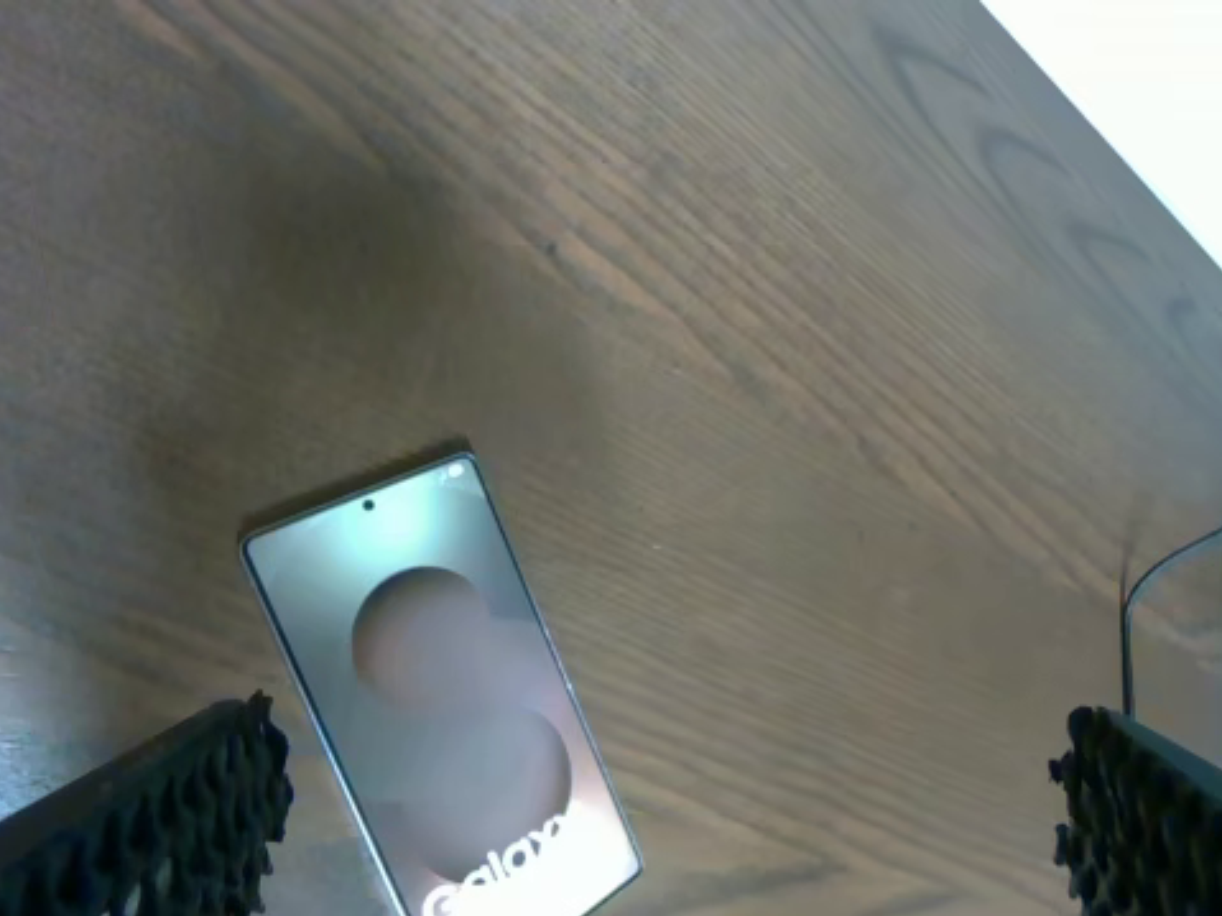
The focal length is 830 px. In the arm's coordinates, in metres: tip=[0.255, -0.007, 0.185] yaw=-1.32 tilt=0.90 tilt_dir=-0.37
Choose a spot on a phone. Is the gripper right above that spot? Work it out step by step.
Phone: at (386, 575)
Where the gripper would land: (306, 690)
Gap right in the picture ≈ 0.018 m
Gap up in the picture ≈ 0.036 m
Picture right, in the arm's axes = (cos(yaw), sin(yaw)) = (cos(-1.32), sin(-1.32)) = (0.248, -0.969)
Picture up, in the arm's axes = (-sin(yaw), cos(yaw)) = (0.969, 0.248)
Move = gap right · picture right + gap up · picture up = 0.018 · (0.248, -0.969) + 0.036 · (0.969, 0.248) = (0.039, -0.009) m
Target = tip + move = (0.255, -0.007) + (0.039, -0.009) = (0.294, -0.016) m
Distance to move = √(0.039² + (-0.009)²) = 0.040 m
Lined up (within 0.02 m)? 0.040 ≥ 0.02, so no
